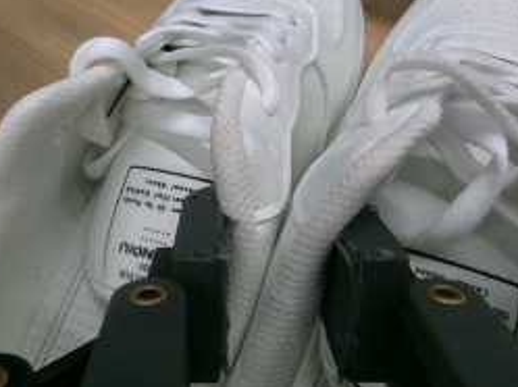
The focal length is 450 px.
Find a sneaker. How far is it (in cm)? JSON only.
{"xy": [184, 111], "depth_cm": 13.5}
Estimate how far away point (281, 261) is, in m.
0.10
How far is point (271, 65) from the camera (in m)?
0.14
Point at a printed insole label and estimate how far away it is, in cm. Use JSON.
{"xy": [157, 188], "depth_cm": 12.9}
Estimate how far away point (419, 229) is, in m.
0.12
